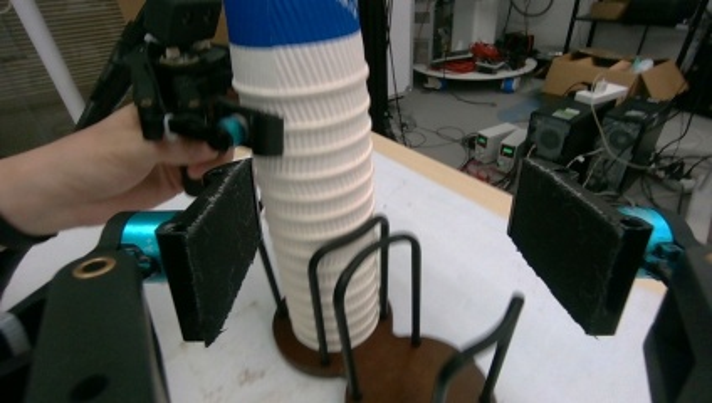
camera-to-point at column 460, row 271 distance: 37.4 centimeters
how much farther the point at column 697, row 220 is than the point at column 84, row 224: 101.7 centimeters
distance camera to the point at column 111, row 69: 25.0 centimeters
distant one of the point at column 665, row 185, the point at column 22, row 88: the point at column 22, row 88
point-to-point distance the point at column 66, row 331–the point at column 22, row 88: 266.1 centimeters
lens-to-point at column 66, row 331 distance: 5.1 centimeters
